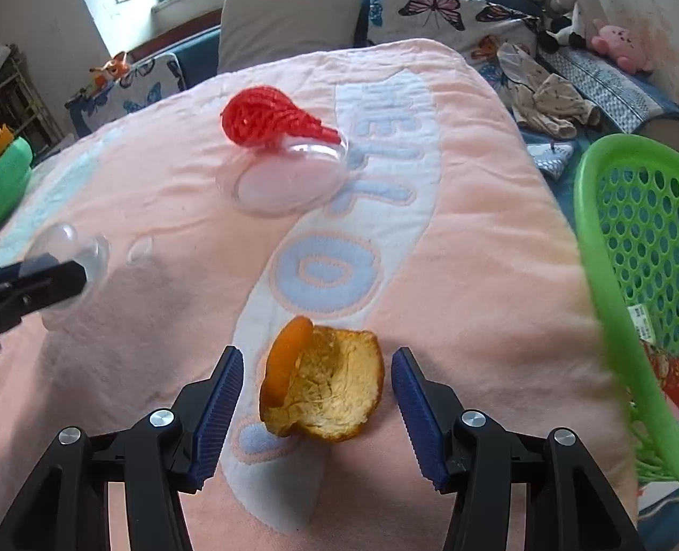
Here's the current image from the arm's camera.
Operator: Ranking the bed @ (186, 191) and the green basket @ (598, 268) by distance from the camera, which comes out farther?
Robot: bed
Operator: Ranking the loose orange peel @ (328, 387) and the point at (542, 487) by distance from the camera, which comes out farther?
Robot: loose orange peel @ (328, 387)
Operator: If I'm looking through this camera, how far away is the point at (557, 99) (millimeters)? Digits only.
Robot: 680
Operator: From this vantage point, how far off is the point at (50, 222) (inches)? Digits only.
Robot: 12.3
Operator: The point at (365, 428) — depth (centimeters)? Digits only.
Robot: 11.7
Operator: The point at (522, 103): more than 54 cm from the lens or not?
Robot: Yep
